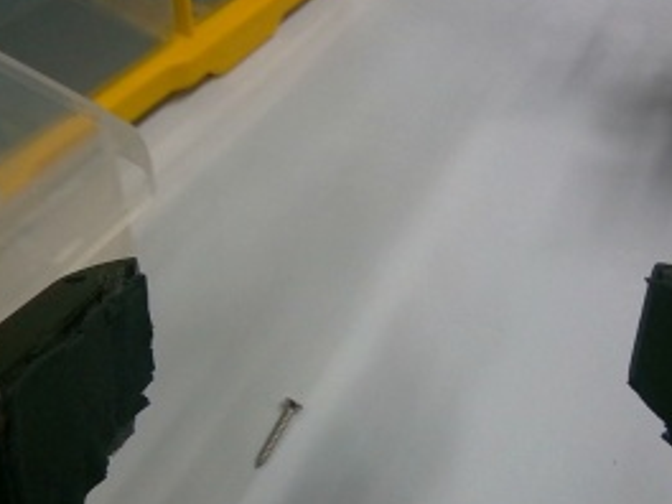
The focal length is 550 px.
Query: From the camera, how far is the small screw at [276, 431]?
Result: 0.185 meters
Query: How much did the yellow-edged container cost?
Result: Can't tell from the photo
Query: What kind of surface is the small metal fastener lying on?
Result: A plain white surface
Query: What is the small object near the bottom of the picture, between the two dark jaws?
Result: A small metal screw
